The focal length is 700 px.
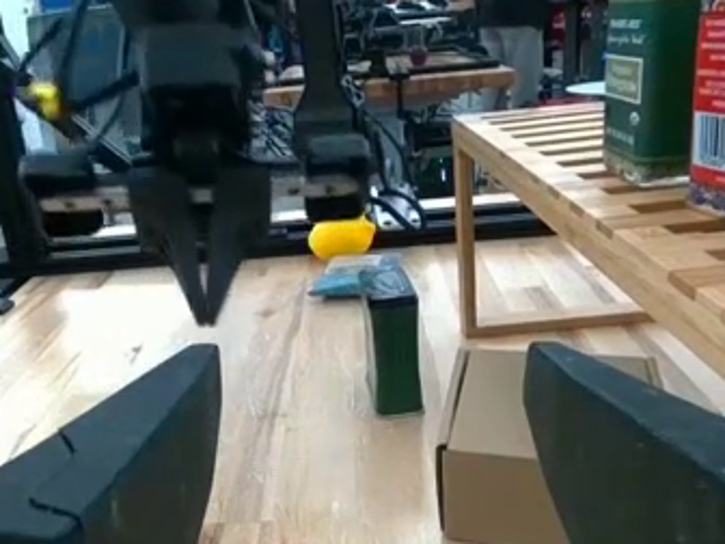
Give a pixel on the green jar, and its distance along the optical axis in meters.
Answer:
(678, 31), 0.263 meters

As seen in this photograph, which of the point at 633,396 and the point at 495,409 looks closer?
the point at 633,396

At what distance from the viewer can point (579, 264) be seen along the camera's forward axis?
675 millimetres

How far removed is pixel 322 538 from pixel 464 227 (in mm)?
261

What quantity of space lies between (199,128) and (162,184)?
0.03 meters

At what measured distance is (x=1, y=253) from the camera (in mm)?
794

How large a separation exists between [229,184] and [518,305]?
13.24 inches

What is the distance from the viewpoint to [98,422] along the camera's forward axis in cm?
7.5

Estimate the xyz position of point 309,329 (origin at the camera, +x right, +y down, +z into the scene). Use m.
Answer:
(-0.045, 0.048, 0.584)

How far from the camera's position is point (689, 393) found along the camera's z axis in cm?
45.4

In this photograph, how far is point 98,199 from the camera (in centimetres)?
34.2

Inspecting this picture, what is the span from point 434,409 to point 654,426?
1.258 ft

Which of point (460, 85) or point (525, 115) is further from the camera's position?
point (460, 85)

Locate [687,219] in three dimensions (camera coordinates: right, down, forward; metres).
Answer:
(0.110, -0.018, 0.246)

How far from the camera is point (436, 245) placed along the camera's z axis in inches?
30.02

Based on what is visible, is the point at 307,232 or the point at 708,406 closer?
the point at 708,406

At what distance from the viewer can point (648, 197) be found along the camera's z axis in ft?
0.89

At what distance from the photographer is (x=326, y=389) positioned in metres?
0.49
